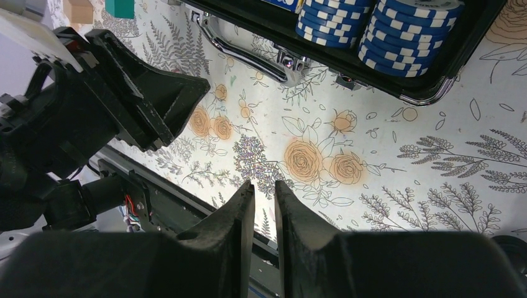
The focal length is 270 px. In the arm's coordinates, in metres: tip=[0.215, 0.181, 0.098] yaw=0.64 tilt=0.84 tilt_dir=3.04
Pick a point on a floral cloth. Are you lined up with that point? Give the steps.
Floral cloth: at (392, 166)
Going straight down, the gripper lands at: (339, 143)
Error right in the image ≈ 0.042 m
Error up in the image ≈ -0.009 m
Image right, in the arm's axes = (cos(yaw), sin(yaw)) = (cos(0.64), sin(0.64)) = (0.802, 0.597)
Image up, in the arm's axes = (-sin(yaw), cos(yaw)) = (-0.597, 0.802)
Move = error right * image right + error up * image up = 0.042 * (0.802, 0.597) + (-0.009) * (-0.597, 0.802) = (0.039, 0.018) m
Goal = tip + move = (0.215, 0.181) + (0.039, 0.018) = (0.254, 0.199) m
Distance to move = sqrt(0.039^2 + 0.018^2) = 0.043 m
Lined up (within 0.02 m)? 0.043 >= 0.02, so no
